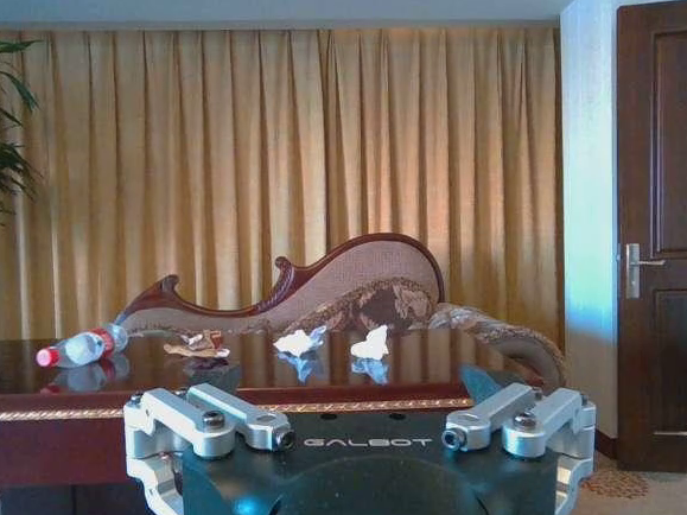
Input: From where the camera sits, does the point at (610,170) lie nearer than the point at (101,38)?
Output: Yes
Input: Say the depth of the point at (679,389).
Output: Roughly 2.04 m from the viewpoint.
Input: What's the distance to the point at (20,192) from the camera position?
Output: Around 2.75 m.
Input: For this image, determine the depth of the point at (351,157).
Output: Depth: 2.91 m.
